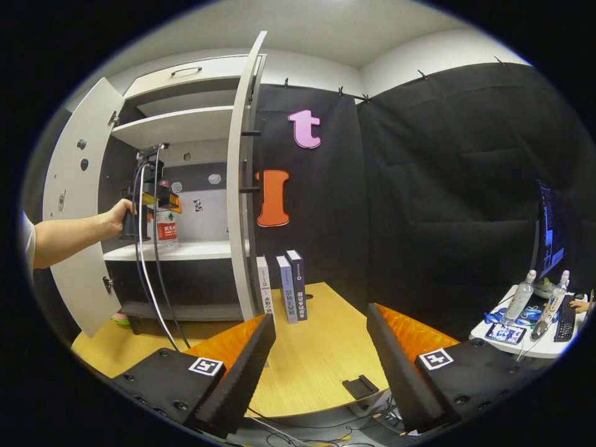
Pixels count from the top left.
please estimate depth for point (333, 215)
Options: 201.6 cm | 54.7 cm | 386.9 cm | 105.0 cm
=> 105.0 cm
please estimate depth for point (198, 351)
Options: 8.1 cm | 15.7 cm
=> 8.1 cm
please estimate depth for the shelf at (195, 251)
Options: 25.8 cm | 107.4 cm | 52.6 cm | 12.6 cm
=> 52.6 cm
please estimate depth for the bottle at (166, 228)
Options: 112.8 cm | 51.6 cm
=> 51.6 cm
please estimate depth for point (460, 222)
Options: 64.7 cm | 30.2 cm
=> 64.7 cm
